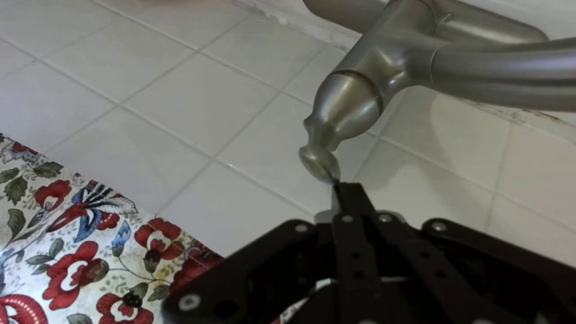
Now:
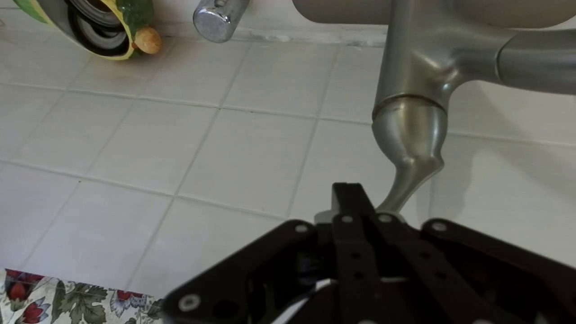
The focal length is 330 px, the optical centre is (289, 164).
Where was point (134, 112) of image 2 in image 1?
[117, 26]
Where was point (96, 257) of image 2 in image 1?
[15, 127]
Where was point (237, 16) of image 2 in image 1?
out of view
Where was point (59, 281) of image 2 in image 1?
out of view
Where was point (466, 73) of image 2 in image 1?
[412, 76]
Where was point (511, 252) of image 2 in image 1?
on the gripper
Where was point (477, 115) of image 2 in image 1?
[418, 138]
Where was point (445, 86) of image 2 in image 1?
[391, 82]
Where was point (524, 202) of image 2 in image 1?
[427, 217]
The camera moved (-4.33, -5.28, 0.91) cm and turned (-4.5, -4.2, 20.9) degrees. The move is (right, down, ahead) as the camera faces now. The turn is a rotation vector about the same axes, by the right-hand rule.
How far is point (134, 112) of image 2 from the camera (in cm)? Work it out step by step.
Match in image 1: (117, 26)
Lens distortion: small
Without the rotation = (117, 26) rotated by (4.5, 4.2, -20.9) degrees = (101, 68)
Parallax in y = 68 − 112 = -44 px
Pixels from centre = 68 − 164 = -96 px
Depth = (focal length × move down − pixels from centre × move ahead) / parallax = (330 × (-5.28) − (-96) × 0.91) / (-44) = (-1742.4 − (-87.36)) / (-44) = -1655.04 / (-44) = 37.6 cm
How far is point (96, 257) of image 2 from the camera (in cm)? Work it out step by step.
Match in image 1: (15, 127)
Lens distortion: small
Without the rotation = (15, 127) rotated by (4.5, 4.2, -20.9) degrees = (53, 195)
Parallax in y = 195 − 257 = -62 px
Pixels from centre = 195 − 164 = 31 px
Depth = (focal length × move down − pixels from centre × move ahead) / parallax = (330 × (-5.28) − 31 × 0.91) / (-62) = (-1742.4 − 28.21) / (-62) = -1770.61 / (-62) = 28.6 cm
